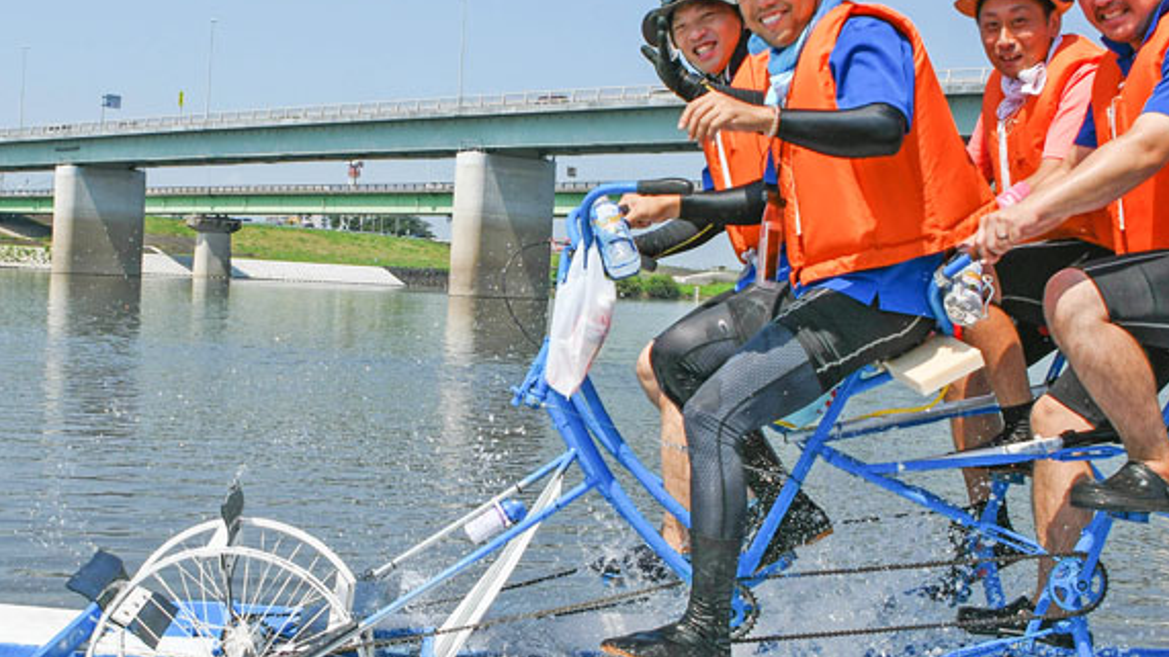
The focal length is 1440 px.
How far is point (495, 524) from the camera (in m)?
5.402
